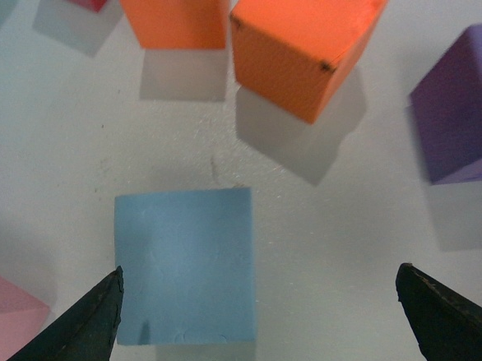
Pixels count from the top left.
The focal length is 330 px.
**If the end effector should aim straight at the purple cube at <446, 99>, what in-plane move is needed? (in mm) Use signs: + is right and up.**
+110, +31

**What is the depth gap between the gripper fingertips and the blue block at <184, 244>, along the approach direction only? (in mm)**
30

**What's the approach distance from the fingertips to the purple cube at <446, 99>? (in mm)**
98

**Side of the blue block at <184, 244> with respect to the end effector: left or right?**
left

